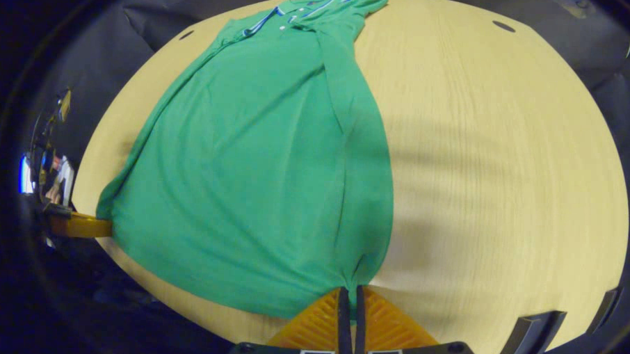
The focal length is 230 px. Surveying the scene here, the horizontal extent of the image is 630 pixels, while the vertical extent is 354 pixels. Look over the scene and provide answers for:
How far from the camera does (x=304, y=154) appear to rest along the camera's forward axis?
17.0cm

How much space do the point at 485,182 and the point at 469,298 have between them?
0.10 m

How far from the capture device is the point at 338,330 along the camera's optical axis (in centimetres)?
8.1

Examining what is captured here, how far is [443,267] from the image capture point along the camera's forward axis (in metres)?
0.12

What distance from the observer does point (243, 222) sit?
16.1cm

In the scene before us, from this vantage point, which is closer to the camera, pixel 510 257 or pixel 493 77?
pixel 510 257

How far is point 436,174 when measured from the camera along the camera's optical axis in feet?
0.46

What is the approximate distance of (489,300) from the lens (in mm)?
94

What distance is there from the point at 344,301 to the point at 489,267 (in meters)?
0.10

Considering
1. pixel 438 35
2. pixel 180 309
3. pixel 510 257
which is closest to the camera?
pixel 510 257

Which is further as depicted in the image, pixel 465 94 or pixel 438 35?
pixel 438 35

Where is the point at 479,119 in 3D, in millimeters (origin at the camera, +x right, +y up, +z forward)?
(139, 60, 150)

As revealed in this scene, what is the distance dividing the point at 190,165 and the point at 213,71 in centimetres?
16.9

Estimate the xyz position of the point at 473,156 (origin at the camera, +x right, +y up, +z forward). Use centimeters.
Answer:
(11.9, 2.0, 13.8)

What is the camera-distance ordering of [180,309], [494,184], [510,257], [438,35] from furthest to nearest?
[438,35] → [180,309] → [494,184] → [510,257]

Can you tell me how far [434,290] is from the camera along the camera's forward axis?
0.362 ft

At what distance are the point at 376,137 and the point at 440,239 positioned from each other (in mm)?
96

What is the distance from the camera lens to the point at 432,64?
0.19 m

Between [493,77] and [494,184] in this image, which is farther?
[493,77]

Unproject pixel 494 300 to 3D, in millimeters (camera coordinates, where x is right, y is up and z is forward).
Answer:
(120, -96, 92)

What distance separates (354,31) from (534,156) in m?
0.27

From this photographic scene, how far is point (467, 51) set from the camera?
0.19 meters
